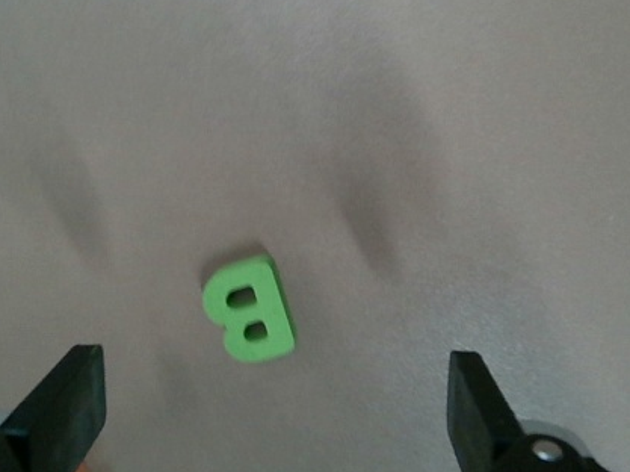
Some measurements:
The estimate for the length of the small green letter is 3.3 centimeters.
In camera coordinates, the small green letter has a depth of 19.0 centimeters.
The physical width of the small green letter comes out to 2.4 centimeters.
